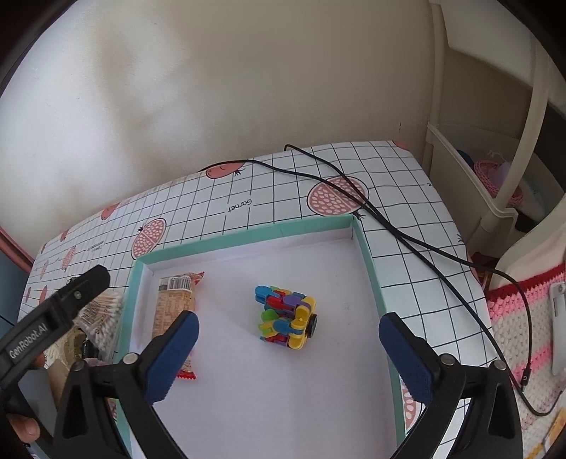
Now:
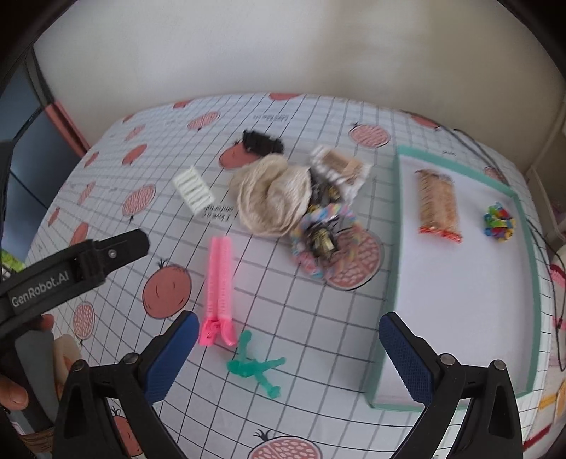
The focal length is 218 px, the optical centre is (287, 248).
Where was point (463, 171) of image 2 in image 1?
[230, 240]
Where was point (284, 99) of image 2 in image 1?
[109, 215]
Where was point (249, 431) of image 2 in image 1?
out of view
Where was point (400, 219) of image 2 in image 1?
hidden
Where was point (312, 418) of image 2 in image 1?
out of view
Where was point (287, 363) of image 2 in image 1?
out of view
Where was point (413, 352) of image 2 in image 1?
on the gripper
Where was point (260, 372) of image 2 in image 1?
out of view
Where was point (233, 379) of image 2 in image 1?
out of view
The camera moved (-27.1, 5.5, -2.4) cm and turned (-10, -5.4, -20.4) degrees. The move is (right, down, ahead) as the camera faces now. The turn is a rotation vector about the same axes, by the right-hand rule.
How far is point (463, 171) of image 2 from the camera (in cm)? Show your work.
Match in image 1: (230, 240)
Lens distortion: too large to triangulate
Estimated depth ~ 21.8 cm
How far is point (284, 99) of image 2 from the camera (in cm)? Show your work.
Match in image 1: (109, 215)
Lens distortion: too large to triangulate
Estimated depth ~ 35.6 cm
